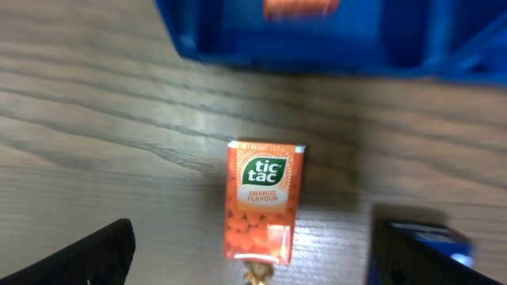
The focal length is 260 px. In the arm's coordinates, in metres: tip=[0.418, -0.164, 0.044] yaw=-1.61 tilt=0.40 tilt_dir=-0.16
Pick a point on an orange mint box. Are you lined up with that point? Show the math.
Orange mint box: at (264, 200)
Where the gripper would land: (249, 205)
Offset right in the picture ≈ 0.007 m
Offset up in the picture ≈ 0.003 m
Picture right, in the arm's axes = (cos(yaw), sin(yaw)) = (cos(-1.61), sin(-1.61)) = (-0.039, -0.999)
Picture up, in the arm's axes = (-sin(yaw), cos(yaw)) = (0.999, -0.039)
Move = offset right × picture right + offset up × picture up = 0.007 × (-0.039, -0.999) + 0.003 × (0.999, -0.039) = (0.003, -0.007) m
New position = tip + move = (0.418, -0.164) + (0.003, -0.007) = (0.421, -0.171) m
Length of the move = √(0.003² + (-0.007)²) = 0.008 m
Lined up (within 0.02 m)? 0.008 < 0.02, so yes
